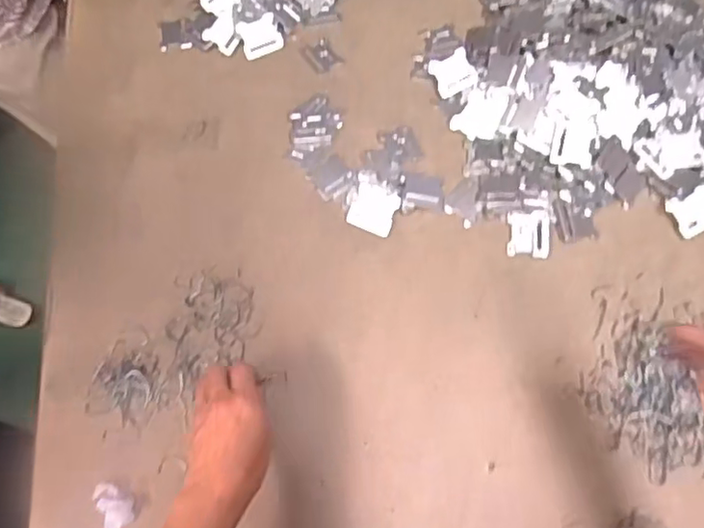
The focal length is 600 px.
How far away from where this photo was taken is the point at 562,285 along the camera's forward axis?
654mm

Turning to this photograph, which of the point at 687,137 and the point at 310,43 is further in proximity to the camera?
the point at 310,43

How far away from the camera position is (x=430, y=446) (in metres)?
0.581

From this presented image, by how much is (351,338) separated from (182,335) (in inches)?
6.90

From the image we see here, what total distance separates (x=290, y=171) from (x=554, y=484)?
1.407 ft

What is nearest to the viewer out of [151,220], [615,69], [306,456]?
[306,456]

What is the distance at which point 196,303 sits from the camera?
2.070ft

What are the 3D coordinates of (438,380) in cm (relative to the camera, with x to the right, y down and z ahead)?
(8.6, 11.7, 60.8)

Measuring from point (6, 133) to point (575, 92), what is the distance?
1.601m

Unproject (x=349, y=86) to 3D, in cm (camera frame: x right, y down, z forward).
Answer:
(-0.4, -22.6, 75.8)

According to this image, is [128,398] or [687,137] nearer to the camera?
[128,398]

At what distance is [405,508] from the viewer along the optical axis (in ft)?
1.825

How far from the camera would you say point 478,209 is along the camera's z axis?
0.687 metres

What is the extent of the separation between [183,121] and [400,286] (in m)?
0.334

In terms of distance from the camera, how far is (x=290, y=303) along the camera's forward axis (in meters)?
0.634

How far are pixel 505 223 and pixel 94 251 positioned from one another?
0.451m

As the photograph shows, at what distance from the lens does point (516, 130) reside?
2.331 ft

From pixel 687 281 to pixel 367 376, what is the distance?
0.360m

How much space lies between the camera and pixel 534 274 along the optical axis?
0.657 meters

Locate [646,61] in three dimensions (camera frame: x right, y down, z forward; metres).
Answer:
(0.354, -0.245, 0.736)

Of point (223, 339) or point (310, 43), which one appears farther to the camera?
point (310, 43)

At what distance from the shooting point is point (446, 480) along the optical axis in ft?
1.870

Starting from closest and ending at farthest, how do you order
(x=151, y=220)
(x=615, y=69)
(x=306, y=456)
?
1. (x=306, y=456)
2. (x=151, y=220)
3. (x=615, y=69)
